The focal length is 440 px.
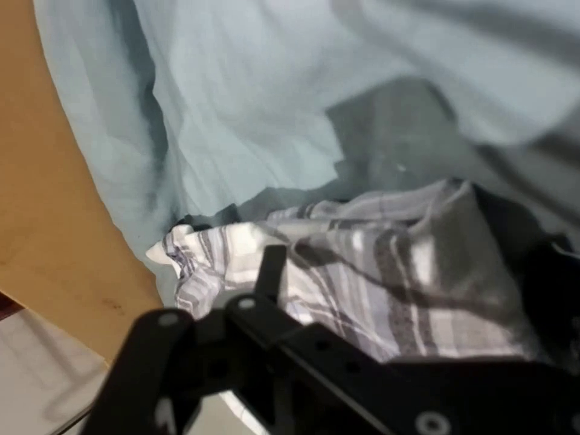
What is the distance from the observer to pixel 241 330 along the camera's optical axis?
0.351 feet

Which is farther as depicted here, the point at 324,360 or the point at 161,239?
the point at 161,239

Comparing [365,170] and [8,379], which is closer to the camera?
[365,170]

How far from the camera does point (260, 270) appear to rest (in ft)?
0.45

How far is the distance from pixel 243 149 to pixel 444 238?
0.446 feet

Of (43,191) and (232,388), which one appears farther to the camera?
(43,191)

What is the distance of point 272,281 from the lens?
0.428ft

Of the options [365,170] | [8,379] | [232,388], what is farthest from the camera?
[8,379]

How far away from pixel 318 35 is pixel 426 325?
9.5 centimetres

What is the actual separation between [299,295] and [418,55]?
0.11 meters

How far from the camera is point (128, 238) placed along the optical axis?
0.48 meters

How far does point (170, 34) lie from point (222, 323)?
15.2 cm

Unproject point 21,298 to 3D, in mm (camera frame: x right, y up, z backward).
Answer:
(-297, -91, -519)

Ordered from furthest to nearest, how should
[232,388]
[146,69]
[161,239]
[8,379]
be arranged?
[8,379]
[161,239]
[146,69]
[232,388]

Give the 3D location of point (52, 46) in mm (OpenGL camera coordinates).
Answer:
(-134, 97, -265)

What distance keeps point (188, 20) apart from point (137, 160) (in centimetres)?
15.3

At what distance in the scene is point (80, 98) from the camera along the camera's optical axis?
0.29 m

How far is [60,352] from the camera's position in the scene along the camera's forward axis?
1.47m

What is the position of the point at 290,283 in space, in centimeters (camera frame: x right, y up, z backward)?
(0.1, -2.8, -18.9)

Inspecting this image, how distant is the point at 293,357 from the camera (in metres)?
0.09

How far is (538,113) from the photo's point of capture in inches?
3.79

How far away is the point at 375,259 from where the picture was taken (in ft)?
0.43
